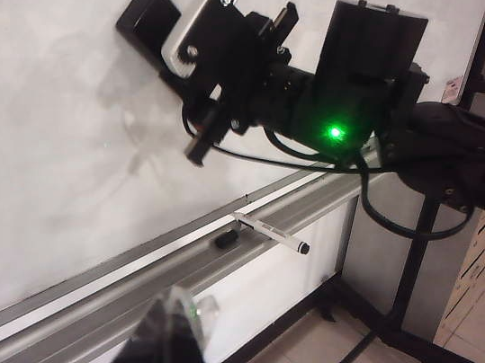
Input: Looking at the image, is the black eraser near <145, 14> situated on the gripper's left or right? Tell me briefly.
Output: Left, that's it.
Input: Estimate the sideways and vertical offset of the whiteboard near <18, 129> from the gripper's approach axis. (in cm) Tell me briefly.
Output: The gripper should go 15.0 centimeters left and 7.4 centimeters down.
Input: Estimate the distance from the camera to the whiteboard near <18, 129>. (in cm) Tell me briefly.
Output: It's 34.5 centimeters away.
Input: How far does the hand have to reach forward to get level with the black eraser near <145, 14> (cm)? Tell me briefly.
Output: Close to 30.3 centimeters.
